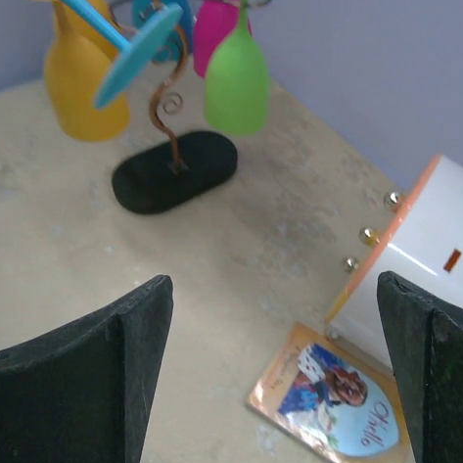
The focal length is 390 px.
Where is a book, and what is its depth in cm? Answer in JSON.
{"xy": [340, 406], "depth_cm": 48.5}
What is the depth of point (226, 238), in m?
0.602
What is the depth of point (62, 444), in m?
0.073
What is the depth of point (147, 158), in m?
0.641
